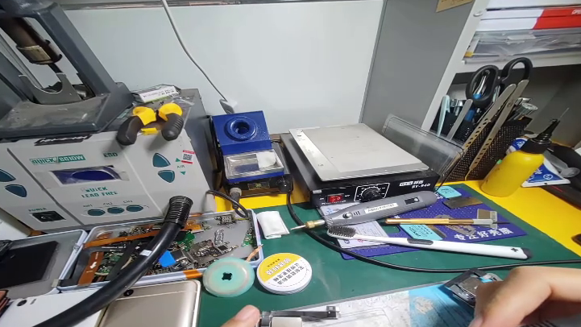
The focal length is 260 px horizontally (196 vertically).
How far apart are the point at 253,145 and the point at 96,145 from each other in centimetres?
18.0

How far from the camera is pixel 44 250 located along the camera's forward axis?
24.2cm

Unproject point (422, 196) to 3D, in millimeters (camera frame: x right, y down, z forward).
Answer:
(152, 51, 295)

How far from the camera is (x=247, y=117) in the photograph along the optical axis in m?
0.36

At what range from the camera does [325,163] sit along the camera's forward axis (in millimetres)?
329

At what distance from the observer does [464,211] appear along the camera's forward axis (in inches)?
11.75

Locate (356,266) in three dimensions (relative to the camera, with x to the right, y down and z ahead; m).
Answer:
(0.063, 0.127, 0.221)

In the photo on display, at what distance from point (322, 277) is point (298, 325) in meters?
0.08

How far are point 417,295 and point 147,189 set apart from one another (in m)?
0.27

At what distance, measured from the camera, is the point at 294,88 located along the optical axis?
0.71 meters

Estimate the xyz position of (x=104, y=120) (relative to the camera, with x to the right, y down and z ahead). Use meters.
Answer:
(-0.167, -0.049, 0.251)

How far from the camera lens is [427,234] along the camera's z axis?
0.26 metres

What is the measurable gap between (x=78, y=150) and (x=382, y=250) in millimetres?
300

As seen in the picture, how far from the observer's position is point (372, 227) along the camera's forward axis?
0.27 meters

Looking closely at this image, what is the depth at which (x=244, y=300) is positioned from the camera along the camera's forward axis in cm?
19.3

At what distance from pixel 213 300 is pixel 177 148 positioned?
0.598ft

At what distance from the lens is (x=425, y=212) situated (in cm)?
29.8

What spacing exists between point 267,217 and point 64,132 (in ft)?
0.68
